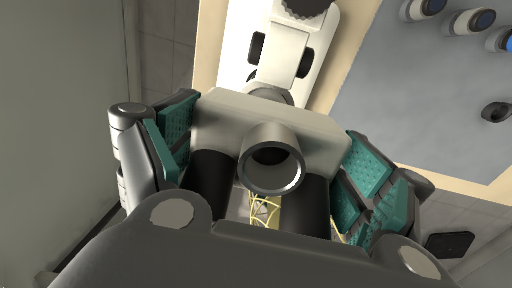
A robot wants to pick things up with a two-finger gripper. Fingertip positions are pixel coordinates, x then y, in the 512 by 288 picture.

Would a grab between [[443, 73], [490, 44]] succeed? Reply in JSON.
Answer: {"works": false, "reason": "misses"}

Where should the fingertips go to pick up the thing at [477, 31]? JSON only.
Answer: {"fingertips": [[454, 43], [469, 0]]}

